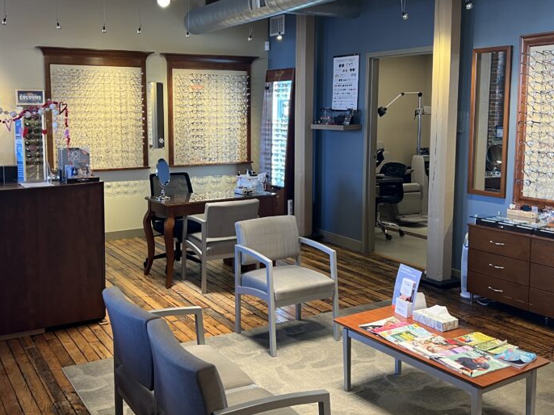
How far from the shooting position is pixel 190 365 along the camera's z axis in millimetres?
2082

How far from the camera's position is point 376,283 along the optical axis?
5.99 m

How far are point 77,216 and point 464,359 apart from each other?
9.78 feet

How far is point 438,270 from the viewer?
5.86 m

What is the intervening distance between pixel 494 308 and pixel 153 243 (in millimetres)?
3303

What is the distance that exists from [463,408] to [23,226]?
3229 millimetres

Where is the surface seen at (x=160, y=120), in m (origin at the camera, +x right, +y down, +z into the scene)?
(-1.61, -1.20, 8.05)

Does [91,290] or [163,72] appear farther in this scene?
[163,72]

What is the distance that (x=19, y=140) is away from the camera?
602cm

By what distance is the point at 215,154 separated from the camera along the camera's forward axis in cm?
860

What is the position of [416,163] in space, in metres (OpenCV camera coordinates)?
(2.22, -0.71, 9.59)

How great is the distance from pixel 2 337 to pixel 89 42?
431cm

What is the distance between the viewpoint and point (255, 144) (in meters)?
8.94

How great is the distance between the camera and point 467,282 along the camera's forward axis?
5418mm

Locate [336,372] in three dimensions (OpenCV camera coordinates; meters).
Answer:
(0.38, 1.08, 3.96)

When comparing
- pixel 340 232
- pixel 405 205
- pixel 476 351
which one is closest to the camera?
pixel 476 351

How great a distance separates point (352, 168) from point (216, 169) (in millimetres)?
2244

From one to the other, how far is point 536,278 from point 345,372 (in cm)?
201

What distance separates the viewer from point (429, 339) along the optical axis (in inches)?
135

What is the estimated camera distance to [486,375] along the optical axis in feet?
9.91

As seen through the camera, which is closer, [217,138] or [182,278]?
[182,278]

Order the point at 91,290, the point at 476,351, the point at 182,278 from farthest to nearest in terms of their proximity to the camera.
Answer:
the point at 182,278
the point at 91,290
the point at 476,351

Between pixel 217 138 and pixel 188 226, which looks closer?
pixel 188 226
